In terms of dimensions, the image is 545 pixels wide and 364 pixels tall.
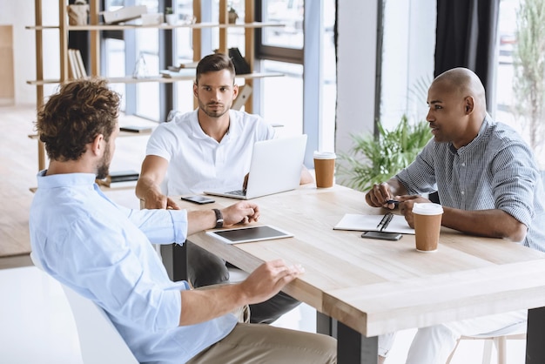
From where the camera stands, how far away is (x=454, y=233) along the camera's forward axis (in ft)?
8.11

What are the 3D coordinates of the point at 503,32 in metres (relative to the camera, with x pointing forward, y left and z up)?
(4.82, -1.33, 0.86)

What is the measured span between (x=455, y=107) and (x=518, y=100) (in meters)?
2.05

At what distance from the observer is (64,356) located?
3.54 meters

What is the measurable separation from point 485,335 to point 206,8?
21.3 feet

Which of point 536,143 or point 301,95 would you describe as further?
point 301,95

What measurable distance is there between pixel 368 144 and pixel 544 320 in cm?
308

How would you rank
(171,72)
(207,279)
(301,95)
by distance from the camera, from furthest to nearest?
(301,95), (171,72), (207,279)

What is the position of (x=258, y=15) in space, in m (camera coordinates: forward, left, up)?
(7.50, 0.13, 1.50)

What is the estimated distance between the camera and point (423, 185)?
10.3 feet

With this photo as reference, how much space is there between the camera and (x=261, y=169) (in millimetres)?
2906

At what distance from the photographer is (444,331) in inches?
100

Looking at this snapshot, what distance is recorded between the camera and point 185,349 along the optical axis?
83.8 inches

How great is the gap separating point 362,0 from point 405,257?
13.0ft

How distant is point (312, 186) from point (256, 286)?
120 centimetres

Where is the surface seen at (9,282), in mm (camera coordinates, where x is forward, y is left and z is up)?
(4500, 1417, -541)

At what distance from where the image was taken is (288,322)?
3.96 meters

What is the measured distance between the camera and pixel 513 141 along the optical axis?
271 cm

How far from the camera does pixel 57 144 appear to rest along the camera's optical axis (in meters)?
1.99

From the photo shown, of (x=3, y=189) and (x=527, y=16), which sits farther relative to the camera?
(x=3, y=189)

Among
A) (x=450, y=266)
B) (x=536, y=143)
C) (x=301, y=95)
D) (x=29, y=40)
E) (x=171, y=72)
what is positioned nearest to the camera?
(x=450, y=266)

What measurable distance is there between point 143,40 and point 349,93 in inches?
194

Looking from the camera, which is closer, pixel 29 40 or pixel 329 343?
pixel 329 343
